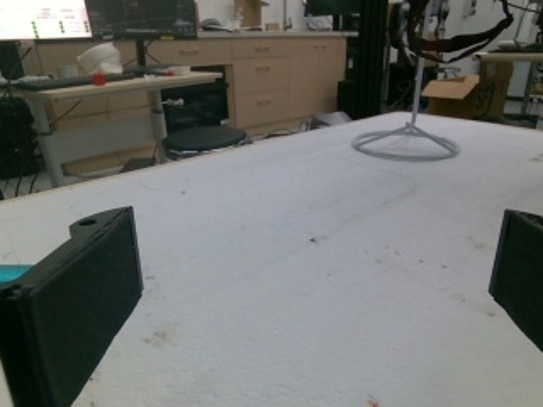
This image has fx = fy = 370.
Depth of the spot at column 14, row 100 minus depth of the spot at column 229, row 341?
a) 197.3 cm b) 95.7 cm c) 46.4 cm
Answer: a
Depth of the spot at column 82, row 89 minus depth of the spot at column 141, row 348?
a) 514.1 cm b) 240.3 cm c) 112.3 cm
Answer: c
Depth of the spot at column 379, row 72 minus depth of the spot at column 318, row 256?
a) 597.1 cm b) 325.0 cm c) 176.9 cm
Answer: c
